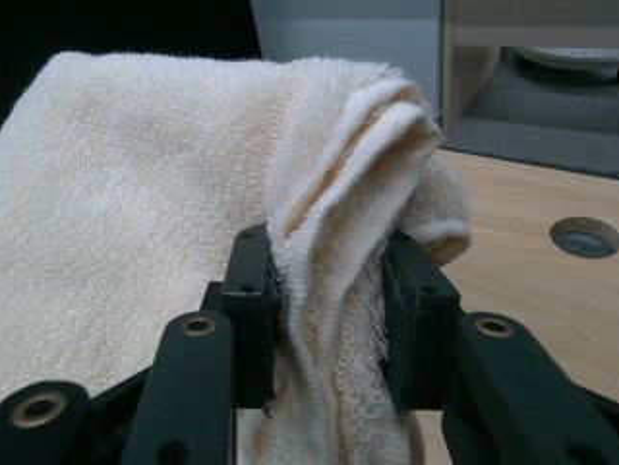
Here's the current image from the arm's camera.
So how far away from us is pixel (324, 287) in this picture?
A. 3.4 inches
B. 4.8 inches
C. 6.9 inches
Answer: A. 3.4 inches
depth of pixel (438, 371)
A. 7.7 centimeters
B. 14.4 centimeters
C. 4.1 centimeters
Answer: A. 7.7 centimeters
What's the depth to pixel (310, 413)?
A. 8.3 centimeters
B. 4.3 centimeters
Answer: A. 8.3 centimeters
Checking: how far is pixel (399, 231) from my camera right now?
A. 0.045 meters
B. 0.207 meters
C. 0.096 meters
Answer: C. 0.096 meters
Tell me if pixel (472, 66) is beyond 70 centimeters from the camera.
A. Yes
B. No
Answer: A. Yes
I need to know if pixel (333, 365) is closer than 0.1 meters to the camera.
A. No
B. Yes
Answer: B. Yes
